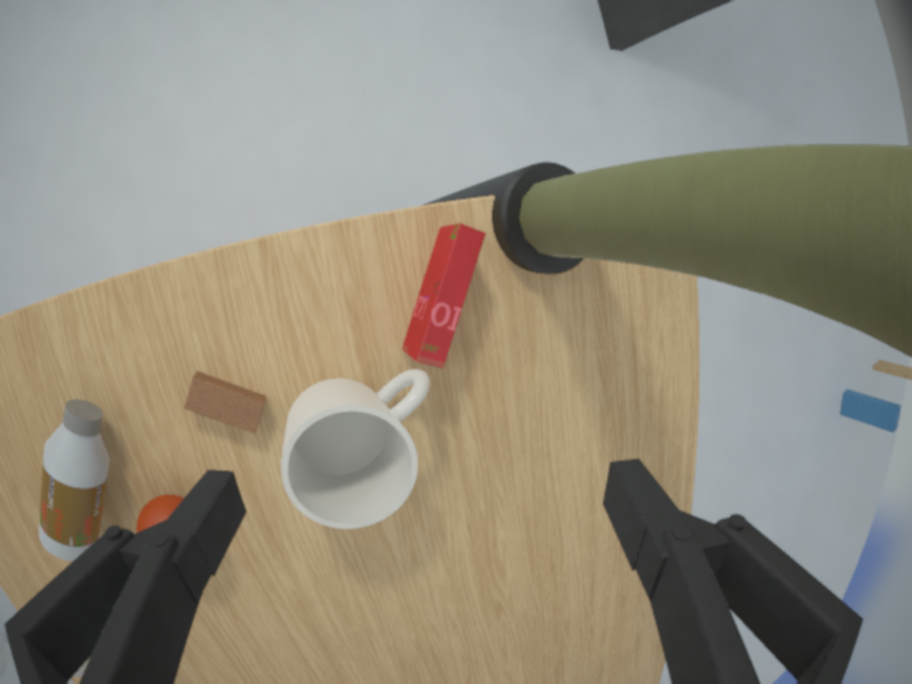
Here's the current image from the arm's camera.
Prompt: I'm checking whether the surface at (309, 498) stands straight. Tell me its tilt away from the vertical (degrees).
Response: Around 2 degrees

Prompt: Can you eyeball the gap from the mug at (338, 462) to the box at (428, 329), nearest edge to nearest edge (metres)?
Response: Around 0.005 m

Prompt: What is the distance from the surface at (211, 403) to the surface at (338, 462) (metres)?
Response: Around 0.105 m

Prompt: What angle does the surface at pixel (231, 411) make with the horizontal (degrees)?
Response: Around 0 degrees

